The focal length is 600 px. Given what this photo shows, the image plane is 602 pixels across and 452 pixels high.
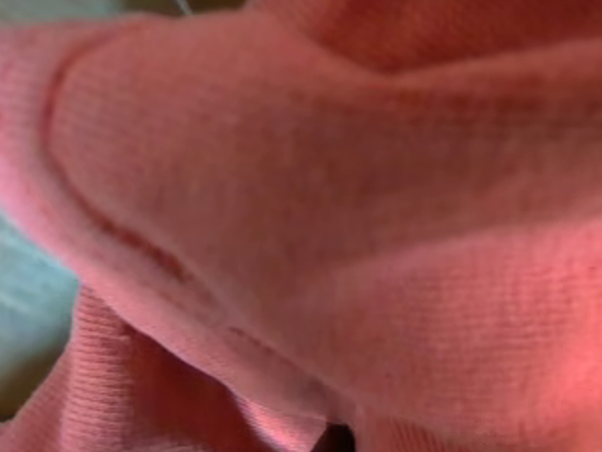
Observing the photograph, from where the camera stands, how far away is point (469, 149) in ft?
0.19

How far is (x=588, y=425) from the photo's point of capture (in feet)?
0.23

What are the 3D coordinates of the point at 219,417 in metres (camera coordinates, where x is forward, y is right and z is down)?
(0.093, -0.012, 0.029)

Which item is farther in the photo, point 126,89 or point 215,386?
point 215,386

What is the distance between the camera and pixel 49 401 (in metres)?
0.09

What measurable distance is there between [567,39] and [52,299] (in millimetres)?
73

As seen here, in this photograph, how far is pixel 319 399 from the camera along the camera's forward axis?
8.2 centimetres

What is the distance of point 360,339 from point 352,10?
0.04m

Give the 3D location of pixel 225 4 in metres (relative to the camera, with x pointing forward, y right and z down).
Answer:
(0.065, -0.008, -0.023)

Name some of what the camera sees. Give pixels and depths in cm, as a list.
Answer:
- red cloth [497,245]: 6.2 cm

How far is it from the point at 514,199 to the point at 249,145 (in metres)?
0.03

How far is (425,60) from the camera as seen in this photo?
6.3cm

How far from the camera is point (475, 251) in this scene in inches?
2.48

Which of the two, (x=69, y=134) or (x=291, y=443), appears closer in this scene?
(x=69, y=134)

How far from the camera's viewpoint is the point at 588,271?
62 millimetres

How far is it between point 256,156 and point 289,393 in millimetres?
36

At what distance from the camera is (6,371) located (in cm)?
9.5
